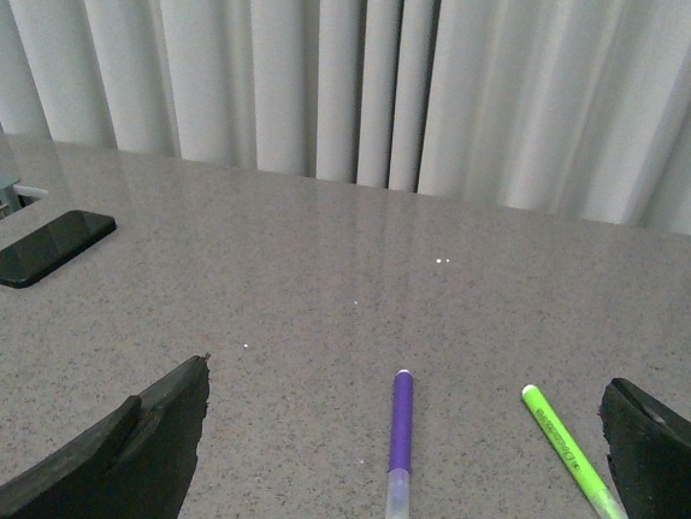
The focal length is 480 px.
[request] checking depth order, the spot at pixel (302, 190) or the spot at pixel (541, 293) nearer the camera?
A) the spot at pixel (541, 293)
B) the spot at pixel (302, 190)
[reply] A
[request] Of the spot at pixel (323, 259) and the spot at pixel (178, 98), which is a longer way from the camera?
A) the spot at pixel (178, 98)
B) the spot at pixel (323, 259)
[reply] A
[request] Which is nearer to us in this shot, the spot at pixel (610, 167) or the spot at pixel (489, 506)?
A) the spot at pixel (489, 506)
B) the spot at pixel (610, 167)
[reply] A
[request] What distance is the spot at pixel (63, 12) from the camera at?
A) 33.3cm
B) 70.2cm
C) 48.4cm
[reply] B
